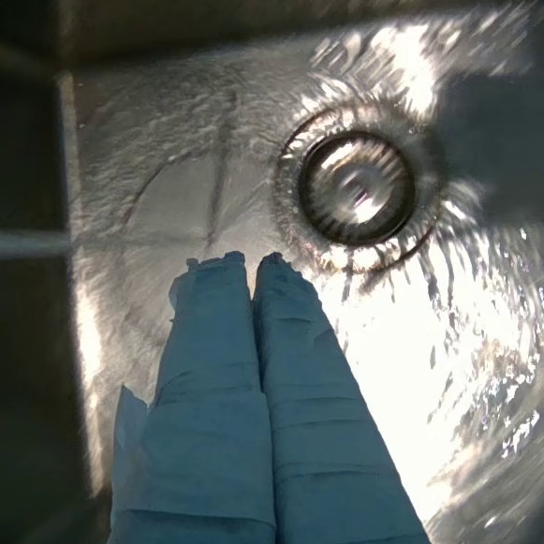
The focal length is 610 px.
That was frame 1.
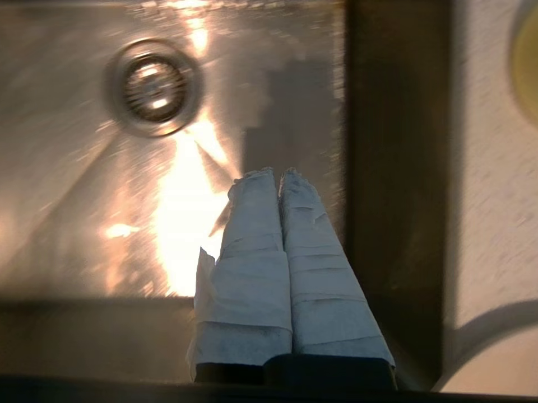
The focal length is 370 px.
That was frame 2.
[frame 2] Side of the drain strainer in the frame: left.
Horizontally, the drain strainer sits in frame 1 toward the right.
